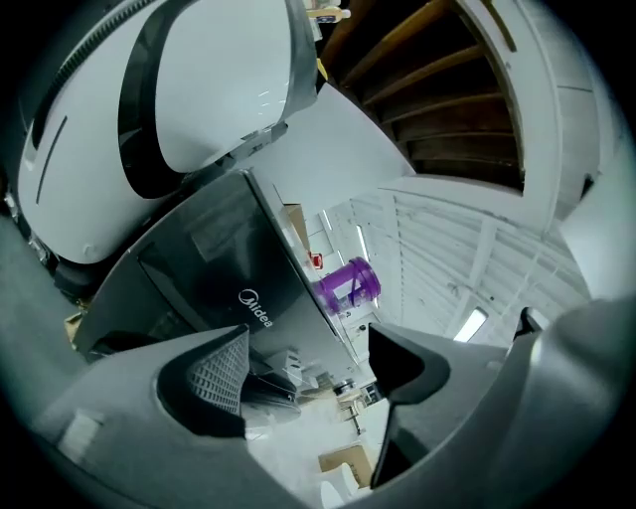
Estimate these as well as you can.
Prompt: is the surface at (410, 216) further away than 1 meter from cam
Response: Yes

